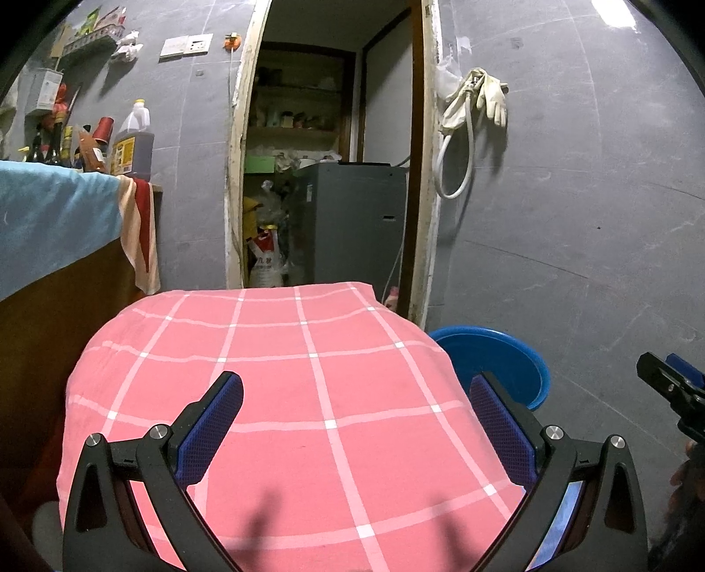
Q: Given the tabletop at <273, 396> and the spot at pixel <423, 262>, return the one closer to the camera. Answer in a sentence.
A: Measured from the camera, the closer of the tabletop at <273, 396> and the spot at pixel <423, 262> is the tabletop at <273, 396>.
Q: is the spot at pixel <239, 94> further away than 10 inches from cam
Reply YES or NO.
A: YES
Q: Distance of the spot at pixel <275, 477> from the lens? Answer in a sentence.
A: Relative to the camera, the spot at pixel <275, 477> sits at a depth of 6.1 inches.
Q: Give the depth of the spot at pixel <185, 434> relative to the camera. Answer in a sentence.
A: The distance between the lens and the spot at pixel <185, 434> is 2.4 inches.
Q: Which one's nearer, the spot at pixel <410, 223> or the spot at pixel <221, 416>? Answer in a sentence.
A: Comparing the spot at pixel <410, 223> and the spot at pixel <221, 416>, the smaller distance from the camera belongs to the spot at pixel <221, 416>.
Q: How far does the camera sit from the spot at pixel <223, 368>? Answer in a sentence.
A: The range from the camera to the spot at pixel <223, 368> is 10.2 inches.
